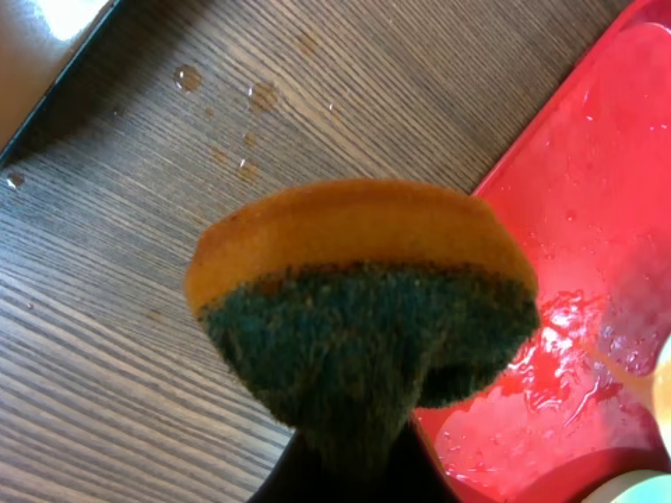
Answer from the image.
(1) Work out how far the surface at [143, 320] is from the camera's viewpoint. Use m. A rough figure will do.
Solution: I'd estimate 0.21 m.
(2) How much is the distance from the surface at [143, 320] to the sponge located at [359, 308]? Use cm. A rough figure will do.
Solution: It comes to 17 cm.
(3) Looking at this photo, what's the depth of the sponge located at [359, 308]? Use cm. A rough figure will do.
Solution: It's roughly 7 cm from the lens.
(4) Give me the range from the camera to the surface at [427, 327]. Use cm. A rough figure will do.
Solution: Its depth is about 7 cm.
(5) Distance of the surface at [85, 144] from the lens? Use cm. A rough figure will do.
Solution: Roughly 18 cm from the viewpoint.
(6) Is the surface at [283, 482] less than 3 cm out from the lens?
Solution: no
